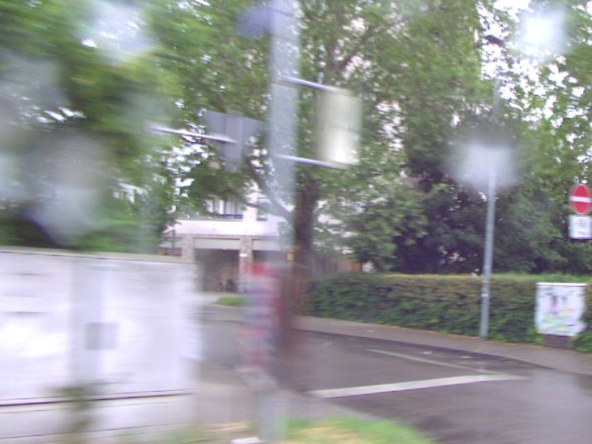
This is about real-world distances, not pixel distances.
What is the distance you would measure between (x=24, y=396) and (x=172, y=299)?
4.23 feet

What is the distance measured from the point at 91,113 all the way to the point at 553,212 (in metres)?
26.7

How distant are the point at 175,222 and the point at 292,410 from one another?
40.8 metres

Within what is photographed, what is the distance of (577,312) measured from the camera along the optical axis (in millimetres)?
15519

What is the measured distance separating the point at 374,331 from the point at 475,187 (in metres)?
10.6

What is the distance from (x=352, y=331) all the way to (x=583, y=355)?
6392 mm

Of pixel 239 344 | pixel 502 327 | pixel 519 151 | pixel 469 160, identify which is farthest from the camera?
pixel 519 151

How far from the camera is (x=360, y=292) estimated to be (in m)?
22.7

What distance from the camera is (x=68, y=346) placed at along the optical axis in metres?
5.71

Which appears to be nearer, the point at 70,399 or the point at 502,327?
the point at 70,399

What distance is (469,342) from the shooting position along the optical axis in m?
16.4

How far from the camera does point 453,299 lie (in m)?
18.9

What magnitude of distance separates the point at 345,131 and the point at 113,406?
2802 millimetres

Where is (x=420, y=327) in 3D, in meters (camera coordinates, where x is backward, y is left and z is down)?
(-19.85, -3.46, 2.81)

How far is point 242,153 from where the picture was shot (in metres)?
10.1

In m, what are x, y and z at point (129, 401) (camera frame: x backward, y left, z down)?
(-5.97, 1.31, 1.38)

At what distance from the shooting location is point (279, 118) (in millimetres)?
5756

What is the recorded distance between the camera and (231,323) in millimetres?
21723

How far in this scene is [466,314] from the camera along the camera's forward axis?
60.6 ft

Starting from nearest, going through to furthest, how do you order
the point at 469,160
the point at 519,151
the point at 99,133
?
the point at 99,133, the point at 469,160, the point at 519,151

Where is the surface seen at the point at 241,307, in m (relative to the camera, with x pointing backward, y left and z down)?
(-28.74, 2.03, 3.18)

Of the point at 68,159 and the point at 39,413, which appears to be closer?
the point at 39,413

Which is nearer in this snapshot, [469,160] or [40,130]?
[40,130]
